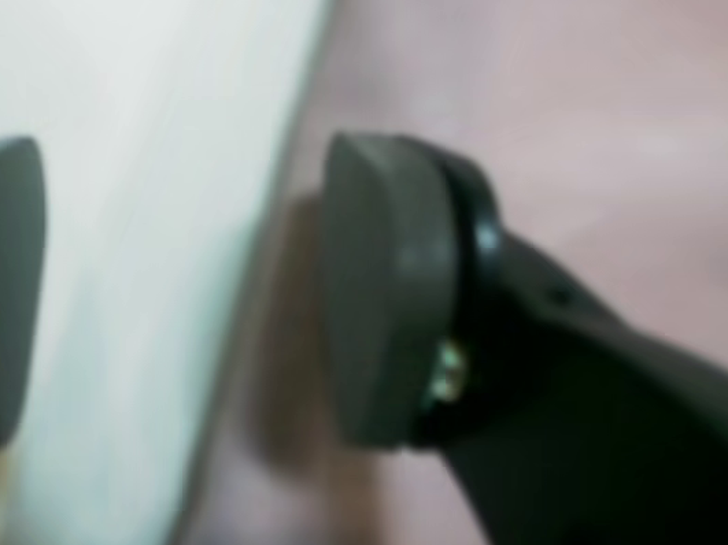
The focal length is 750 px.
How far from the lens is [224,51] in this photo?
13.2 cm

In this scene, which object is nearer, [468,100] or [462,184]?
[462,184]

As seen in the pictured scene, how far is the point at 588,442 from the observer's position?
0.261ft

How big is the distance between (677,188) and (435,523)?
8.4 centimetres

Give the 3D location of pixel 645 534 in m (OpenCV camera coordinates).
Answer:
(0.024, 0.023, 0.074)

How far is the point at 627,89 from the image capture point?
0.538 feet

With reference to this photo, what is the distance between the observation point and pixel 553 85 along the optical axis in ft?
0.52

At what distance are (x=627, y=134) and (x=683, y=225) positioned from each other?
22mm

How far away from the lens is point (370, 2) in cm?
14.0

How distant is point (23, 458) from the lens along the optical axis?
13.1cm

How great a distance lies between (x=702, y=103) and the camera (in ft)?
0.56

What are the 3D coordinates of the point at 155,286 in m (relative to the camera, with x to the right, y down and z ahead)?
(-0.039, 0.003, 0.135)

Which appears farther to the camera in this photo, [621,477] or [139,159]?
[139,159]

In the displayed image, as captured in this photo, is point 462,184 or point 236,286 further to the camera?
point 236,286

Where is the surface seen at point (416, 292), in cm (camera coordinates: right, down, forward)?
(0.5, 0.2, 8.5)

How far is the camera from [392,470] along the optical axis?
5.83 inches

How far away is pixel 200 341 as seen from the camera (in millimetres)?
140

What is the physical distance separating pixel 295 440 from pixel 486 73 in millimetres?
80

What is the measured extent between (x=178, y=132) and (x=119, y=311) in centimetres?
3.5

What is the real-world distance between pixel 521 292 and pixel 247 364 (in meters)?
0.07
